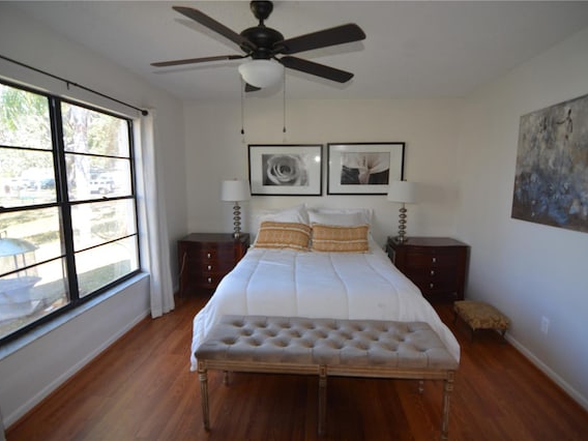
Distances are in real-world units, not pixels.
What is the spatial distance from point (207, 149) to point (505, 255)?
355 cm

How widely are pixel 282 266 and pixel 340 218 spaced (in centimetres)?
118

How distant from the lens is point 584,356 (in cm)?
189

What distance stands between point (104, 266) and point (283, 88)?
254cm

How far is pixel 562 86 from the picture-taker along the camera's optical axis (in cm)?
208

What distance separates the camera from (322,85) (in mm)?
3109

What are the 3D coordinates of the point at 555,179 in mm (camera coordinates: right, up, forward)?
(1909, 298, 2107)

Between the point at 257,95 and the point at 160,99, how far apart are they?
1.07 metres

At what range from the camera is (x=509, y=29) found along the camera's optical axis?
1.92 m

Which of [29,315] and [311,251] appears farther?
[311,251]

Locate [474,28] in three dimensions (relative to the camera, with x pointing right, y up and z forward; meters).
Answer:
(1.19, 1.27, 1.91)

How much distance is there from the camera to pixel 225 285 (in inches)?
87.7

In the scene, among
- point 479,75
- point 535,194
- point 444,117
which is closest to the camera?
point 535,194

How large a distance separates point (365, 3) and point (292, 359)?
204cm

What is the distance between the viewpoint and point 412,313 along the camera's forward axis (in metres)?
2.02

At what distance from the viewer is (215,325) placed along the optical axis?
199cm

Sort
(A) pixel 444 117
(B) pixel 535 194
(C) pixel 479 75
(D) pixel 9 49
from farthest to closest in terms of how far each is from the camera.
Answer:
(A) pixel 444 117 → (C) pixel 479 75 → (B) pixel 535 194 → (D) pixel 9 49

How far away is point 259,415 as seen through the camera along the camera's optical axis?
1.80 m

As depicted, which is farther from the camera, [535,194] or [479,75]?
[479,75]

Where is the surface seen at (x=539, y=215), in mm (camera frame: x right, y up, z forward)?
(1920, 36, 2255)

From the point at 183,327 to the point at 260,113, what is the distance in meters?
2.64

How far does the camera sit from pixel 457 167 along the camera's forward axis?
366 centimetres

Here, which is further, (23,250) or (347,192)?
(347,192)
